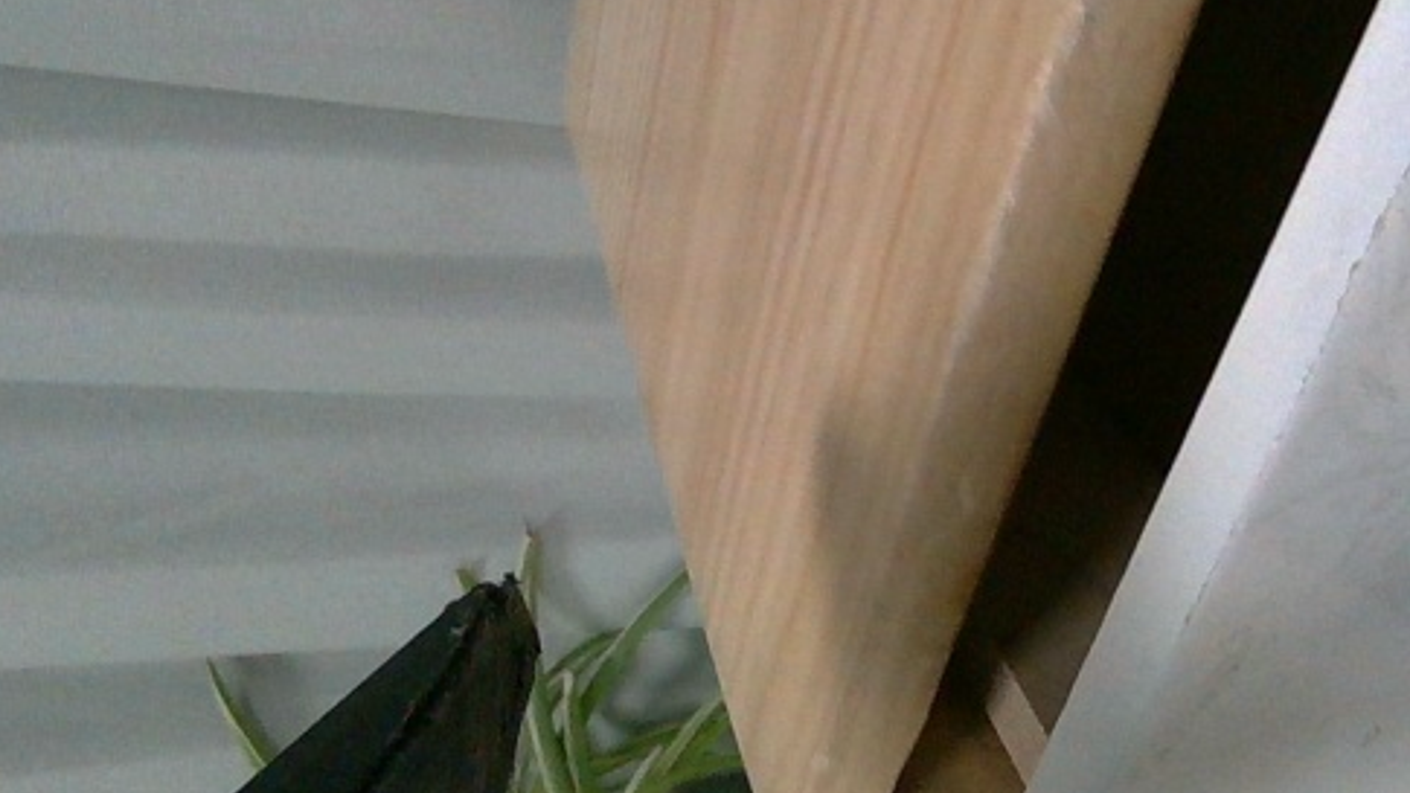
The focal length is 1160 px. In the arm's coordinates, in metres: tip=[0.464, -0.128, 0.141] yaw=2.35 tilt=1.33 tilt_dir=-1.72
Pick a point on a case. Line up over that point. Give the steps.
Case: pixel (891, 184)
Where the gripper would land: (1105, 575)
Offset right in the picture: about -0.009 m
Offset up in the picture: about 0.041 m
Picture right, in the arm's axes = (cos(yaw), sin(yaw)) = (cos(2.35), sin(2.35)) = (-0.703, 0.711)
Picture up, in the arm's axes = (-sin(yaw), cos(yaw)) = (-0.711, -0.703)
Move = offset right * picture right + offset up * picture up = -0.009 * (-0.703, 0.711) + 0.041 * (-0.711, -0.703) = (-0.023, -0.035) m
Goal = tip + move = (0.464, -0.128) + (-0.023, -0.035) = (0.441, -0.163) m
Length of the move = sqrt((-0.023)^2 + (-0.035)^2) = 0.042 m
Lined up already (within 0.02 m)? 0.042 >= 0.02, so no
